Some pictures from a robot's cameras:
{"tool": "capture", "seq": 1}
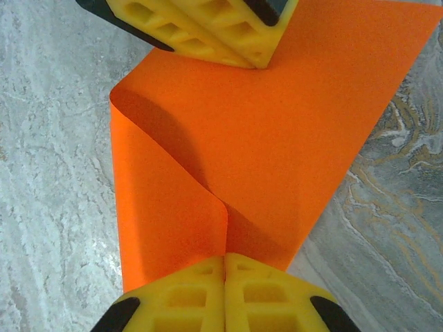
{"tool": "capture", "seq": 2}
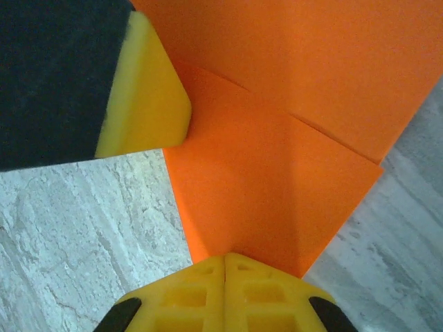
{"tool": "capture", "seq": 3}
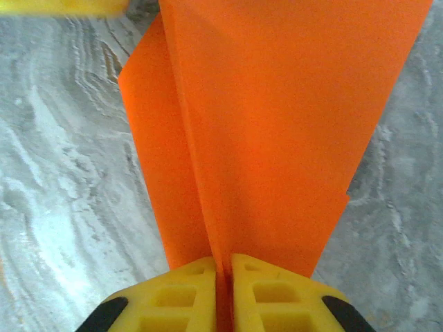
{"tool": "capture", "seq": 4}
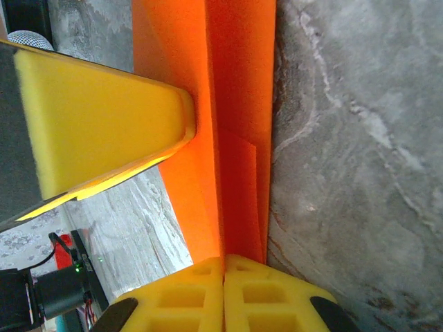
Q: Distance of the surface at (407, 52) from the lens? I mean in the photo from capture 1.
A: 10 cm
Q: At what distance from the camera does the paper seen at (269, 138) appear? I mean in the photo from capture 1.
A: 10 cm
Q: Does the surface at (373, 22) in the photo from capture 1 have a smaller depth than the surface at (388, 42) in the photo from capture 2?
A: no
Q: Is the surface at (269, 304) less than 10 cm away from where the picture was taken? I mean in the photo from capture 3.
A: yes
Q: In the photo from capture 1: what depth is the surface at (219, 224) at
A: 10 cm
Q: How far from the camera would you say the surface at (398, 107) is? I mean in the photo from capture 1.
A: 10 cm
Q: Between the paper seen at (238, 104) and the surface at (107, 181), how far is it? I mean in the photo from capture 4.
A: 5 cm
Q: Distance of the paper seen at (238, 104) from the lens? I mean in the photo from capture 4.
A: 8 cm
